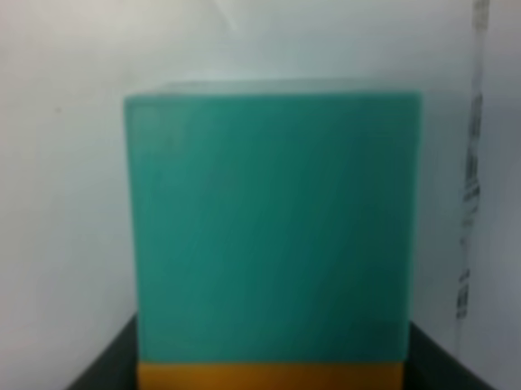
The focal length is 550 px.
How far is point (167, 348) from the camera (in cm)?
9.2
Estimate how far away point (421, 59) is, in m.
0.12
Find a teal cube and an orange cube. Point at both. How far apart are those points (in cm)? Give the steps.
Teal cube: at (274, 226), depth ~ 8.6 cm
Orange cube: at (270, 384), depth ~ 9.4 cm
Difference across the image ~ 2.7 cm
Depth difference = 9.4 - 8.6 = 0.8 cm
Straight-line distance = sqrt(difference across the image**2 + depth difference**2) = sqrt(2.7**2 + 0.8**2) = 2.8 cm
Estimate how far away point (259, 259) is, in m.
0.09
